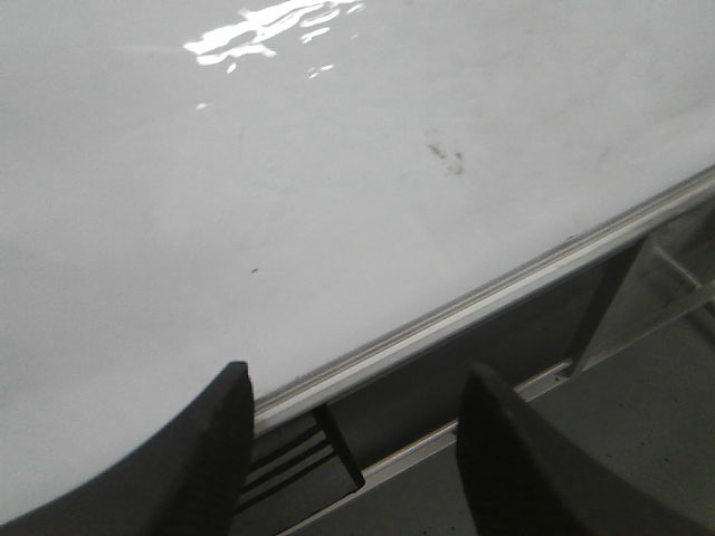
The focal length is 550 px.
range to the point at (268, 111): 9.7 in
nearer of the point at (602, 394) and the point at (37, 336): The point at (37, 336)
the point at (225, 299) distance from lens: 10.6 in
